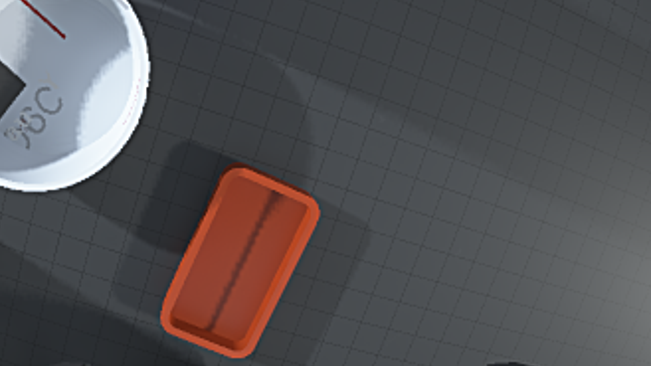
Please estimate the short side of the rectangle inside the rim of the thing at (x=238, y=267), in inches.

1.4

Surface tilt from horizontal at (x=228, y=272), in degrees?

0

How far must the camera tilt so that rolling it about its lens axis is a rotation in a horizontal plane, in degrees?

15

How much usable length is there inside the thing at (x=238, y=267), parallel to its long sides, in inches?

2.7

